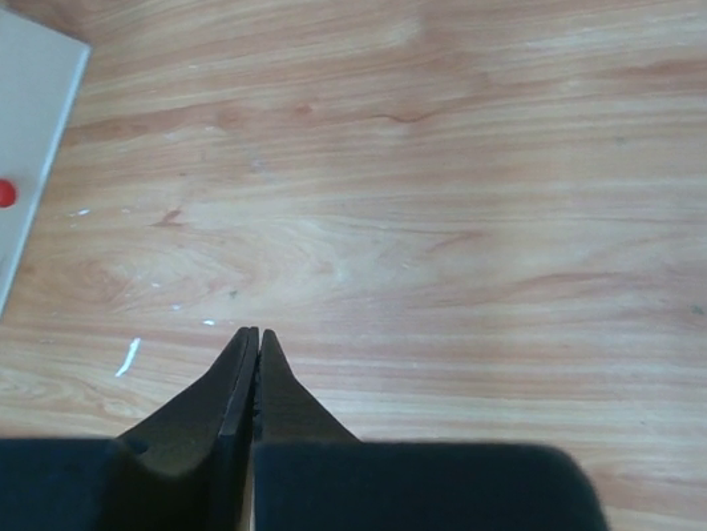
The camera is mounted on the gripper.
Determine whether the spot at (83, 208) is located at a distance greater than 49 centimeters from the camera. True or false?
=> False.
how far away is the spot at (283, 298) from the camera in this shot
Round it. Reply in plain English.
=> It's roughly 33 centimeters from the lens.
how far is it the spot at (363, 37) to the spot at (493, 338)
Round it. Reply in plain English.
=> Around 17 centimeters, point to point.
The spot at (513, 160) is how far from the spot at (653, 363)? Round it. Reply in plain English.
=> Close to 11 centimeters.
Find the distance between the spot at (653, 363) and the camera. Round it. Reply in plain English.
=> It's 28 centimeters away.
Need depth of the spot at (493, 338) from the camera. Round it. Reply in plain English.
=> That's 30 centimeters.
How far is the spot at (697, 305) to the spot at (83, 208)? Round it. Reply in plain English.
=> Approximately 36 centimeters.
